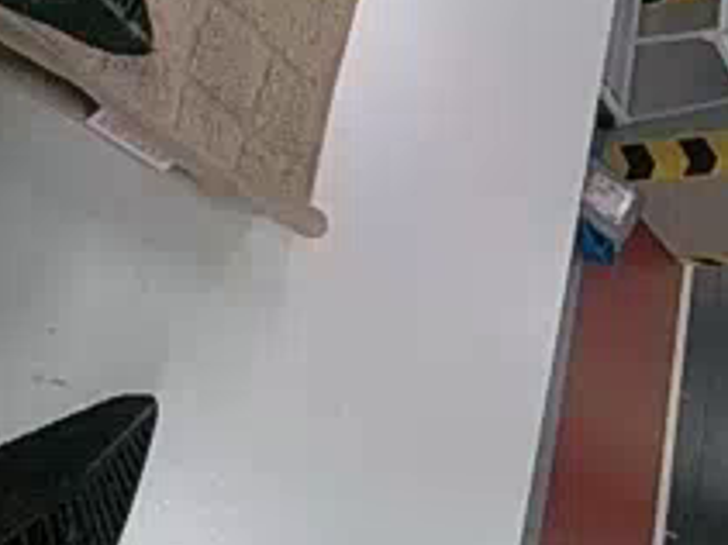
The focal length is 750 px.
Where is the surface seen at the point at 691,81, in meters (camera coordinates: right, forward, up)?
(0.991, 2.139, 0.578)

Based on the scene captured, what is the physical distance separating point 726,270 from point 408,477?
3.450 metres

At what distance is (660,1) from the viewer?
7.703 ft

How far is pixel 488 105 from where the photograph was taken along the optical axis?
0.380 metres

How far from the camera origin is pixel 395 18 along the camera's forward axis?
1.073 feet

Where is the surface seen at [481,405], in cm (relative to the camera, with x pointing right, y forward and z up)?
(5.8, 36.9, -6.5)

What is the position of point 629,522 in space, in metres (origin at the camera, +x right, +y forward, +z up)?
(0.886, 2.463, -0.831)

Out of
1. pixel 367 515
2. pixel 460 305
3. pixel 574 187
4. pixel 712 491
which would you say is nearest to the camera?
pixel 367 515

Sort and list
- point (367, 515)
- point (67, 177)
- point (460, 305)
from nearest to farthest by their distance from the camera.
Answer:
point (67, 177) → point (367, 515) → point (460, 305)

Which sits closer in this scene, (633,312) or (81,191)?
(81,191)

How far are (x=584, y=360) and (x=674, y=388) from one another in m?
0.767

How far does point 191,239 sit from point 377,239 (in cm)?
9.0

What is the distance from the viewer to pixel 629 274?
2513 mm

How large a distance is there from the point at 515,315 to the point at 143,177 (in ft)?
0.729

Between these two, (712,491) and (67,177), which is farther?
(712,491)

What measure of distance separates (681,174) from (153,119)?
7.233 ft

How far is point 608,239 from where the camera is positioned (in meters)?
2.088

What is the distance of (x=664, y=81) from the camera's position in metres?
2.235

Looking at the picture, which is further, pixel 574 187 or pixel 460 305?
pixel 574 187

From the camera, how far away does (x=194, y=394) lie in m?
0.251

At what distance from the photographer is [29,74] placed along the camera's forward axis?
21.1 cm

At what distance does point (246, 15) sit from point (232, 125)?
0.038 m

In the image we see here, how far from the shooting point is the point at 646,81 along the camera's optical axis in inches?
89.90
